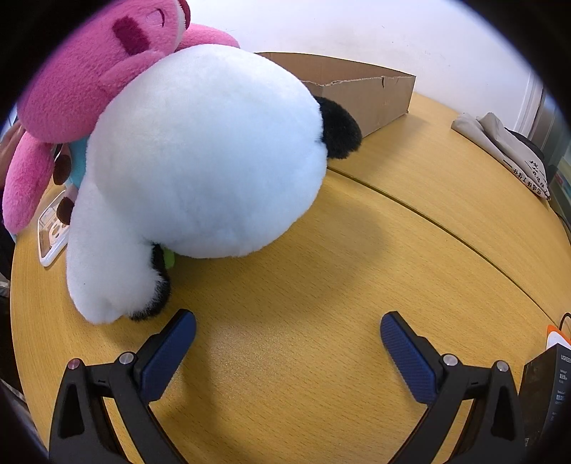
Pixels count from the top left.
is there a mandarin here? no
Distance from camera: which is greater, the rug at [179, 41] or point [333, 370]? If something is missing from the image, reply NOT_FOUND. NOT_FOUND
Where in the image do you see a cardboard box, and how far from the camera (in inches)? If something is missing from the image, reply NOT_FOUND. [370, 92], 7 inches
